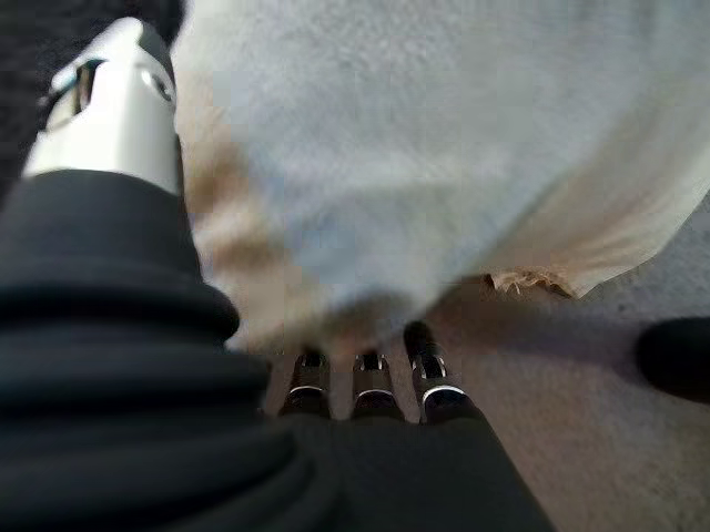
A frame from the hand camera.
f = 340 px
Please tell me the depth of the surface at (636, 348) as seen from the camera. Give it in cm. Digits only.
25.7
Please tell me the depth of the surface at (672, 338) as seen from the camera. Give it in cm. Digits only.
24.2
Please tell me the depth of the surface at (505, 292) as seen from the camera. Give it in cm. Digits only.
29.9
